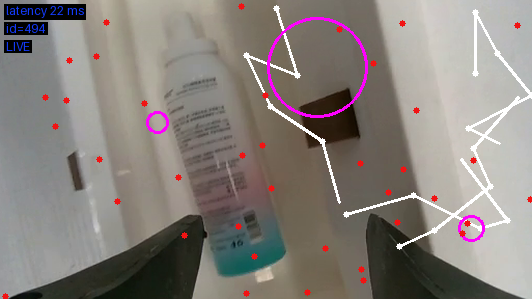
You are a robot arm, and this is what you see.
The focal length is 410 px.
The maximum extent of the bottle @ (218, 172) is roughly 18.3cm.
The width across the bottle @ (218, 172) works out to 4.7cm.
